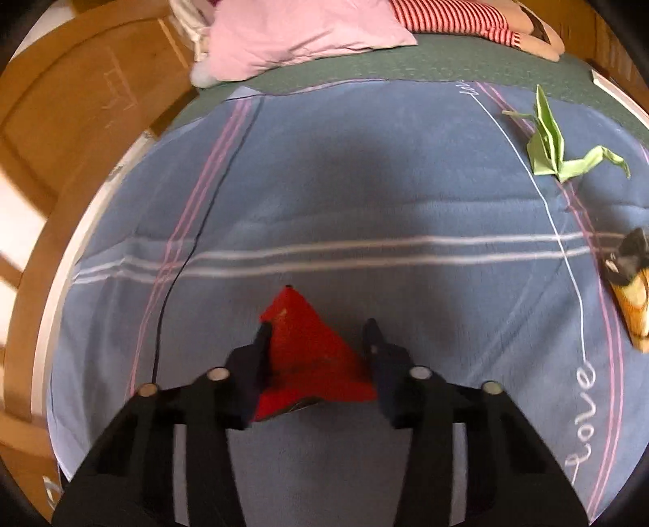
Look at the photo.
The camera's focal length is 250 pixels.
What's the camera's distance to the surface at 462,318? 11.4 centimeters.
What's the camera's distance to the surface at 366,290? 13.7 centimeters.
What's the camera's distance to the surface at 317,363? 9.1 centimeters.
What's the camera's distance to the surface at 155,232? 21.5 centimeters.
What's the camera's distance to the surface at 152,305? 17.4 centimeters.
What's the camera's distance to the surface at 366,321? 12.8 centimeters.
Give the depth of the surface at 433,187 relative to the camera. 15.9 centimeters.
